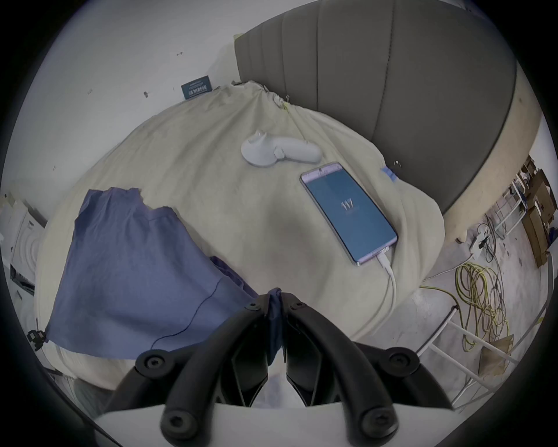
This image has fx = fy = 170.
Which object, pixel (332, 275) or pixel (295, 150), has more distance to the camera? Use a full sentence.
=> Seen from the camera, of pixel (332, 275) and pixel (295, 150) the further one is pixel (295, 150).
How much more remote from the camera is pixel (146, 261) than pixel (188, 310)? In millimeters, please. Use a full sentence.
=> Pixel (146, 261) is farther from the camera than pixel (188, 310) by 28 millimeters.
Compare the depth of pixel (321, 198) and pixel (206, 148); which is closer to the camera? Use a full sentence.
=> Out of pixel (321, 198) and pixel (206, 148), closest to the camera is pixel (321, 198).
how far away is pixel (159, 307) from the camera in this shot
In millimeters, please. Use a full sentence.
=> Along the camera's viewing axis, pixel (159, 307) is 158 millimeters out.
